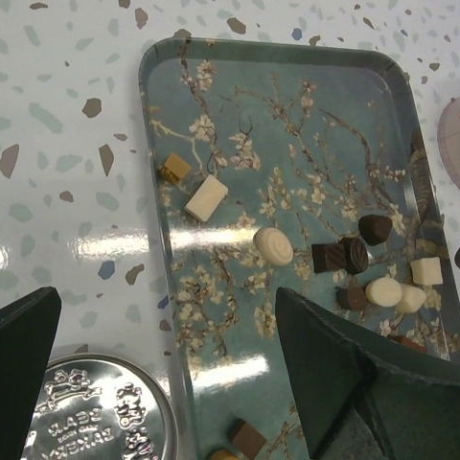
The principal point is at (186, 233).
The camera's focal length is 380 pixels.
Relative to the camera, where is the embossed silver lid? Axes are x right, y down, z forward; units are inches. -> (-2.5, 5.1, 10.8)
